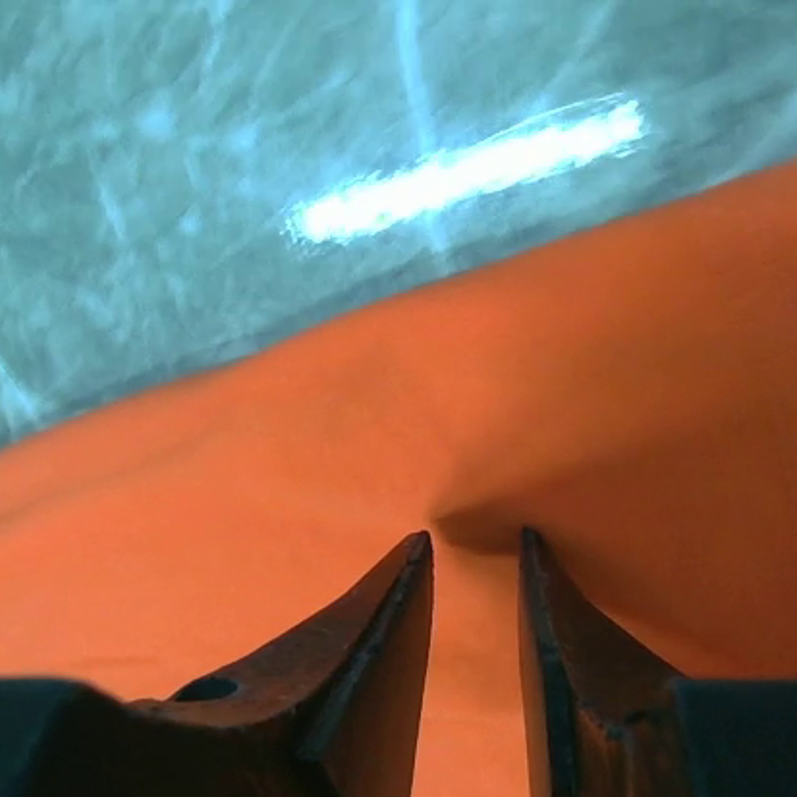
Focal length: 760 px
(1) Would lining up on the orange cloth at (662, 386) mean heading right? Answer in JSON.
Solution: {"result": true}
